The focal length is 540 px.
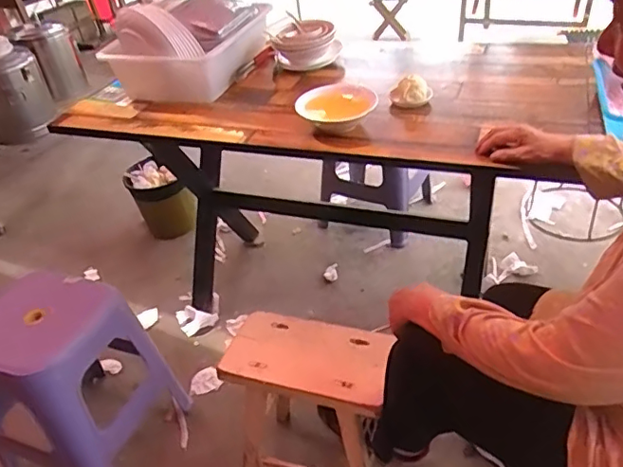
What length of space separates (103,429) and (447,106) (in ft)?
3.651

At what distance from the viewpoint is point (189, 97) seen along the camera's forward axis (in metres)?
1.372

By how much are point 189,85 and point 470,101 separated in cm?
67.4

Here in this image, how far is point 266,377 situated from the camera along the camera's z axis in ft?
3.652

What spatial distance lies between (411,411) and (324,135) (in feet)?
1.944

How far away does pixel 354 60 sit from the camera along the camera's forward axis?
1410mm

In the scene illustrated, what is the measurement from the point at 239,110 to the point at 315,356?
608 mm

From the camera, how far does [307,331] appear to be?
1.149 metres

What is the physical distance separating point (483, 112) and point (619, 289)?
715mm

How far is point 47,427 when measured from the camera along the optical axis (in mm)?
1268

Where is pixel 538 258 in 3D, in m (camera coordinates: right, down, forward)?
(0.754, 0.082, 1.792)

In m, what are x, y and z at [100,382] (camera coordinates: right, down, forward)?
(-0.502, 0.353, 1.279)

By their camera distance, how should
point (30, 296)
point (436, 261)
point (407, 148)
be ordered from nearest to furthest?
point (407, 148), point (30, 296), point (436, 261)

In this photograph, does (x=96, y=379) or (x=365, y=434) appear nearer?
(x=365, y=434)

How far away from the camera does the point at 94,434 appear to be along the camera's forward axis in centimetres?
130.5

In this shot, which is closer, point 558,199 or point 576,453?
point 576,453

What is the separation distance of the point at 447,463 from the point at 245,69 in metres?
1.127

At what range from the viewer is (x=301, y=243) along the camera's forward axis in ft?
6.741

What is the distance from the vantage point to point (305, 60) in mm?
1399

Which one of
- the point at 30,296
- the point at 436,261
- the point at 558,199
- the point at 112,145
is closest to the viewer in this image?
the point at 30,296

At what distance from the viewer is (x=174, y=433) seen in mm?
1338

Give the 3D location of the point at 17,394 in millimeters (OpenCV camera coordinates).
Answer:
(-666, 365, 1222)

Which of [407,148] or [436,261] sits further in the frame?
[436,261]
